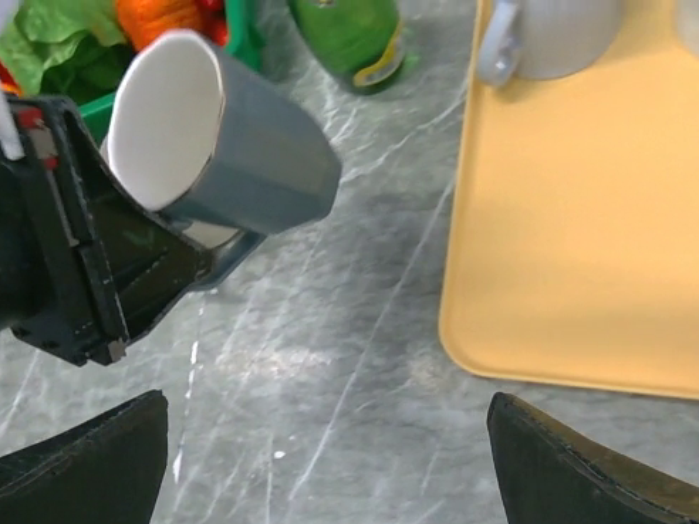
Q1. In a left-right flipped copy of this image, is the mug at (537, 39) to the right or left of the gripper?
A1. left

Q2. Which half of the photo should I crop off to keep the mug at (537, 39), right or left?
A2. left

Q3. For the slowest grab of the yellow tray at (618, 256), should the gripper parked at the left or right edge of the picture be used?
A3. left

